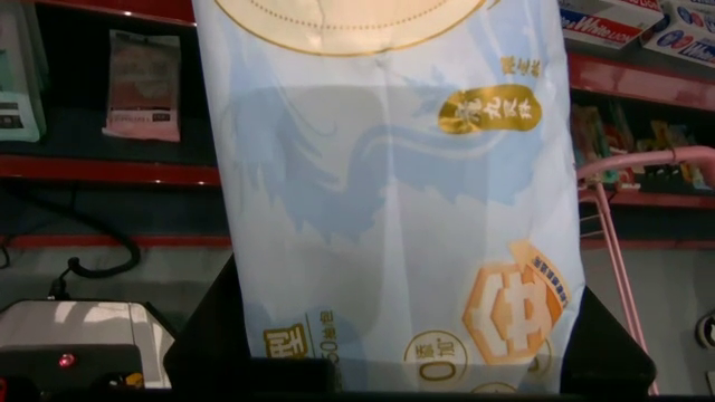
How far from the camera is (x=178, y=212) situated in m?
1.015

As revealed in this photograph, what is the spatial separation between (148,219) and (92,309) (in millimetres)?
255

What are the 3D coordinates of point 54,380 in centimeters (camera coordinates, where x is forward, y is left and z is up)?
(79.1, 65.4, -38.5)

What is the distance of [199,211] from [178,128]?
430mm

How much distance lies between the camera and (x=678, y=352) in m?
1.545

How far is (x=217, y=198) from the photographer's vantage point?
1044 mm

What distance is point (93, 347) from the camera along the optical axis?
80.4 centimetres

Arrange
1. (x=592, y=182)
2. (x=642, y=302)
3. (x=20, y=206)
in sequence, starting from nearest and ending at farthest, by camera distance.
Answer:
(x=592, y=182), (x=20, y=206), (x=642, y=302)

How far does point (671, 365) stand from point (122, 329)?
2031 mm

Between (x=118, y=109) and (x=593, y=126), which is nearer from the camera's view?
(x=118, y=109)

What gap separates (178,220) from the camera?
1012 millimetres

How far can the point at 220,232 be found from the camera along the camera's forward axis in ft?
3.397

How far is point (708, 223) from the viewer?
160.1 cm

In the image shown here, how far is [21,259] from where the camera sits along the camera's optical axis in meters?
0.955

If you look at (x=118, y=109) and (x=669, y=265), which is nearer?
(x=118, y=109)

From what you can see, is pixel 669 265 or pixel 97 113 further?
pixel 669 265

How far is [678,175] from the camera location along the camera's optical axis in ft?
3.443

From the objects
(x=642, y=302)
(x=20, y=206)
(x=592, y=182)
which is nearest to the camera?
(x=592, y=182)

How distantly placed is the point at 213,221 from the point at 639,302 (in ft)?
5.663

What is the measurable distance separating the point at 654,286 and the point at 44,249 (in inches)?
88.45

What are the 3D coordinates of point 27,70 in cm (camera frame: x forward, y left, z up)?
(57.0, 51.6, 21.0)

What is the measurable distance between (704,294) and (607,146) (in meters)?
1.284

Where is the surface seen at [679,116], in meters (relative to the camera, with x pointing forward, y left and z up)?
(1.110, -1.005, 0.269)
